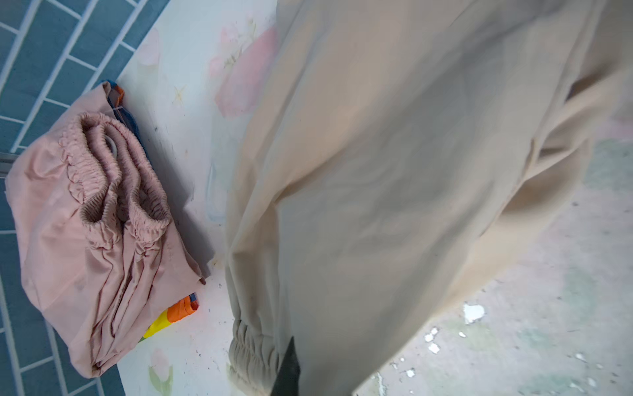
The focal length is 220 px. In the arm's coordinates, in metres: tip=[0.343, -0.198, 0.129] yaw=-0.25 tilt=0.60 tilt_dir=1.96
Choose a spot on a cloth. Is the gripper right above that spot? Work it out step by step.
Cloth: at (106, 263)
Where the gripper would land: (356, 273)
Gap right in the picture ≈ -0.259 m
Gap up in the picture ≈ 0.005 m
Picture right, in the arm's axes = (cos(yaw), sin(yaw)) = (cos(-0.25), sin(-0.25)) = (0.969, -0.247)
Picture up, in the arm's axes = (-sin(yaw), cos(yaw)) = (0.247, 0.969)
Move = gap right × picture right + gap up × picture up = -0.259 × (0.969, -0.247) + 0.005 × (0.247, 0.969) = (-0.250, 0.069) m
Goal = tip + move = (0.343, -0.198) + (-0.250, 0.069) = (0.093, -0.129) m
Distance to move = √((-0.250)² + 0.069²) = 0.259 m
Lined up (within 0.02 m)? 0.259 ≥ 0.02, so no
